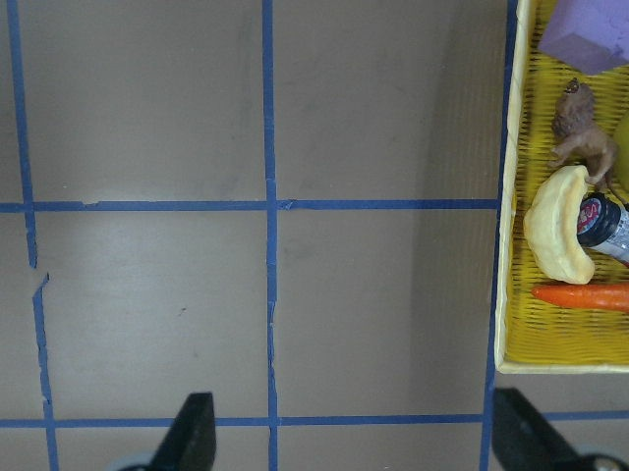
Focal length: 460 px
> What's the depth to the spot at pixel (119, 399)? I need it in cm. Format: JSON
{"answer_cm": 48.9}
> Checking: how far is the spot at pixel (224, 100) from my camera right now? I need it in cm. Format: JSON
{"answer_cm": 44.2}
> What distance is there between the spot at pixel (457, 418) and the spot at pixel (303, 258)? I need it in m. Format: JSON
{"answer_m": 0.246}
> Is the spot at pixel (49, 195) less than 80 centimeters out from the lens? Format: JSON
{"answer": true}
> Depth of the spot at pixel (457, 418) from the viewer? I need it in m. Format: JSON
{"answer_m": 0.500}
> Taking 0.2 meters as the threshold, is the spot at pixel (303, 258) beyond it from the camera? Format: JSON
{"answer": true}
